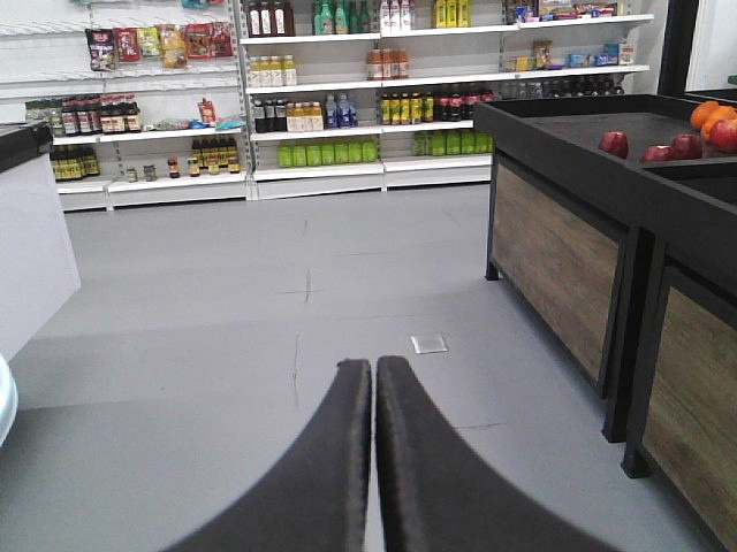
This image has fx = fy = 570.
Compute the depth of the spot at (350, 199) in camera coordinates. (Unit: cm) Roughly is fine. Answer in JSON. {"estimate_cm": 382}
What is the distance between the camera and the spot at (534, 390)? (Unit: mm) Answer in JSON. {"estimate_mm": 1732}
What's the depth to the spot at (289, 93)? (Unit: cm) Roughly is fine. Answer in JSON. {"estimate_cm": 398}
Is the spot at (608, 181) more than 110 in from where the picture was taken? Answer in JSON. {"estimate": false}
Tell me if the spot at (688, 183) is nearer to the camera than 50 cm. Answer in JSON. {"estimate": false}
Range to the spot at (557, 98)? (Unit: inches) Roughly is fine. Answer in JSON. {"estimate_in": 88}
